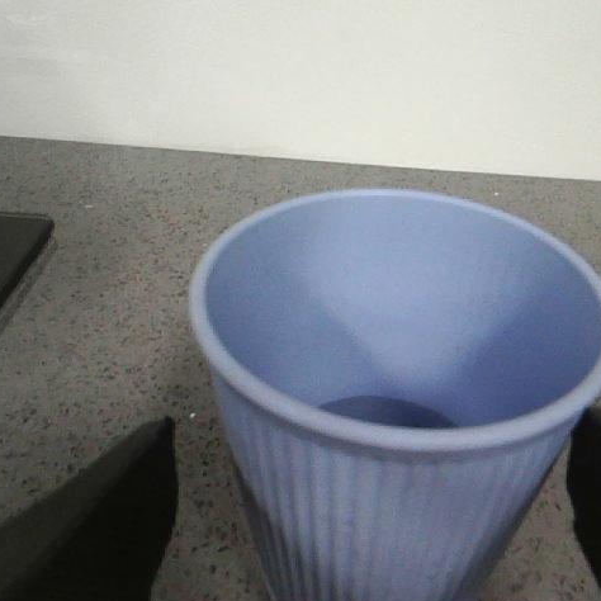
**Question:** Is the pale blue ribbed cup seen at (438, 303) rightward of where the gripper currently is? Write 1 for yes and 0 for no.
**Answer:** 1

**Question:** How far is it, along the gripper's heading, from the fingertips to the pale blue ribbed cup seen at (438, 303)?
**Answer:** 0.05 meters or so.

